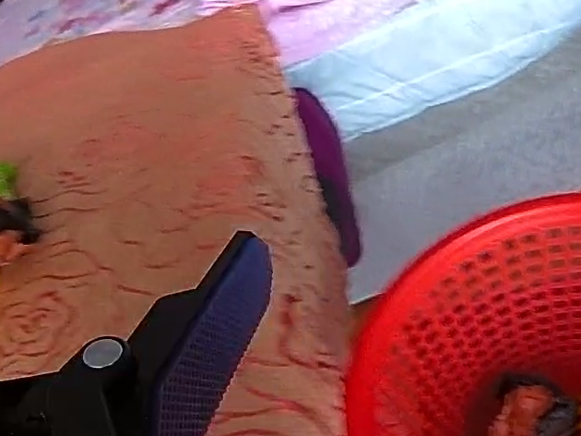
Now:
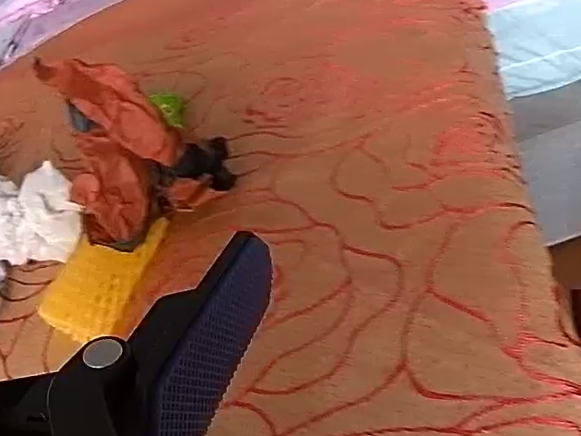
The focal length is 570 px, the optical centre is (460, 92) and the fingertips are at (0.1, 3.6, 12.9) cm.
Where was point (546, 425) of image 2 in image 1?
out of view
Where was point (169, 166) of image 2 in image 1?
out of view
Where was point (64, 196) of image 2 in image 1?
out of view
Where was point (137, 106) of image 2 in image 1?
out of view
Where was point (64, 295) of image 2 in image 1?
out of view
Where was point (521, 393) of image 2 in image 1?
[243, 408]
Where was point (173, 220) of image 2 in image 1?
[0, 273]
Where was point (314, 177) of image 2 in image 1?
[104, 228]
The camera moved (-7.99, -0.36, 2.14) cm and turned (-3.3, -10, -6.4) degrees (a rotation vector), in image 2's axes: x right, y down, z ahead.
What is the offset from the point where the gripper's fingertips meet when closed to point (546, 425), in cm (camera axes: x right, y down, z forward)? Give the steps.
In image 1: out of view, so can't triangulate
Depth ≈ 16.0 cm
Right of the camera ≈ 2.8 cm
Down from the camera ≈ 10.7 cm
From the fingertips = (right, down, depth) - fingertips = (2.8, 10.7, 16.0) - (0.1, 3.6, 12.9) = (2.7, 7.1, 3.1) cm
Is that point where the fingertips would close? no
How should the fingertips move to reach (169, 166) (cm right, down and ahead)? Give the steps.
In image 1: out of view, so can't triangulate
Depth ≈ 22.1 cm
Right of the camera ≈ -12.5 cm
Down from the camera ≈ 3.2 cm
From the fingertips = (right, down, depth) - fingertips = (-12.5, 3.2, 22.1) - (0.1, 3.6, 12.9) = (-12.6, -0.4, 9.2) cm
Is that point where the fingertips would close? no
